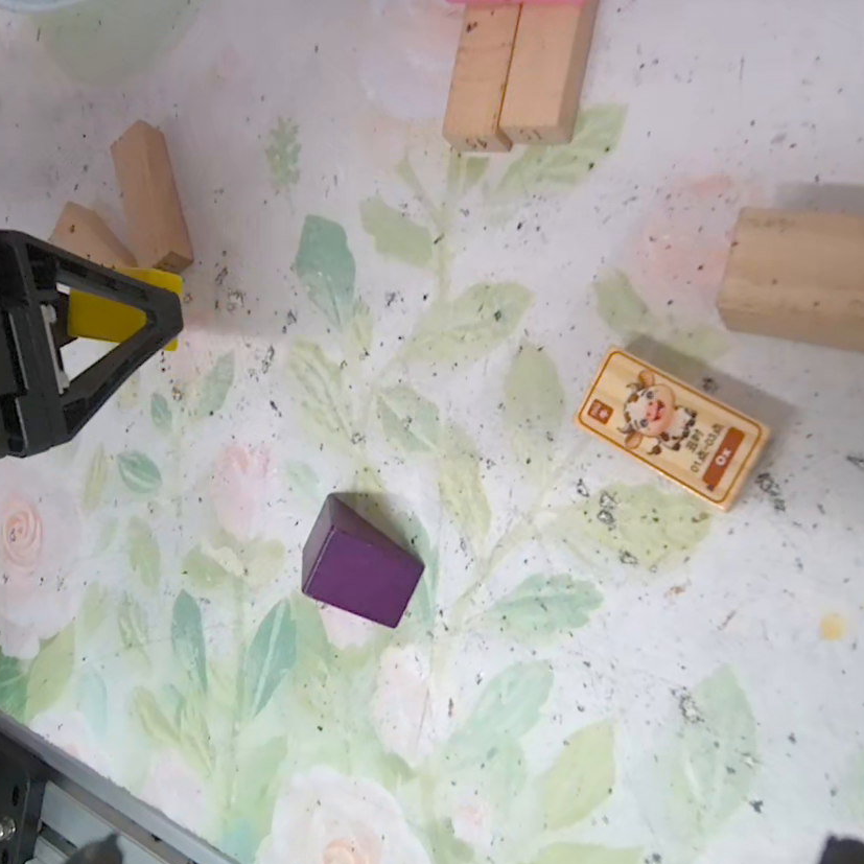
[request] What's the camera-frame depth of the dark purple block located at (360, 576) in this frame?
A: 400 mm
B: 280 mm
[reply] B
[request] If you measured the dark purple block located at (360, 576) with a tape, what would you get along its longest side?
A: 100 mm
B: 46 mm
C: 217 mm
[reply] B
